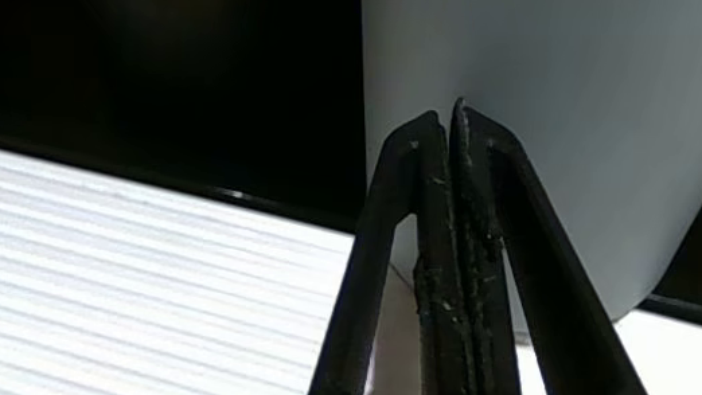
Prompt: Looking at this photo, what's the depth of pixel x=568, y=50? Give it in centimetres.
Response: 11.7

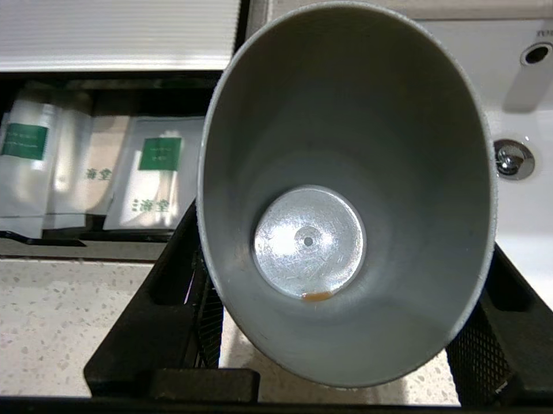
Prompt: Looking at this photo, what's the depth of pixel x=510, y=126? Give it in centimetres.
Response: 45.0

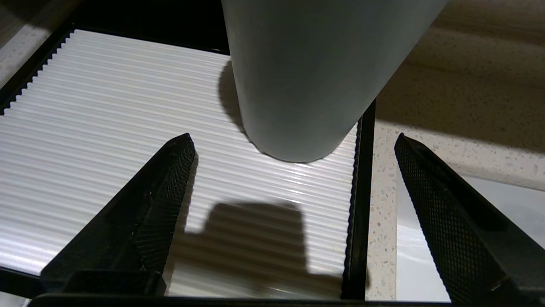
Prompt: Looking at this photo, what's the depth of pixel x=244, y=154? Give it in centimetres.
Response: 14.5

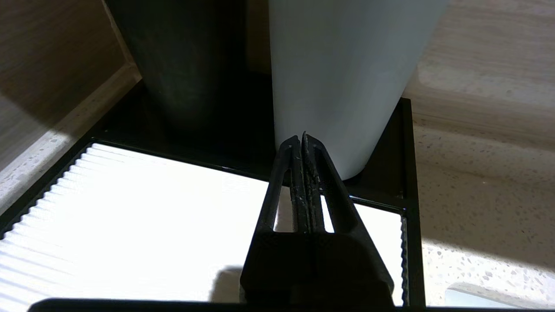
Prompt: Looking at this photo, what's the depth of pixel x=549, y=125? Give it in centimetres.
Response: 20.8

